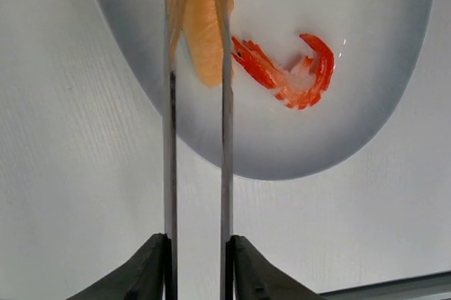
Which way must the orange-red shrimp move to reach the white plate at column 371, row 21, left or right?
right
The direction from the orange-red shrimp to the white plate at column 371, row 21 in the image: down or up?
up
Does a forward translation of 110 mm leave the gripper's fingertips short of the point level with the orange-red shrimp? Reply YES or NO.
YES.
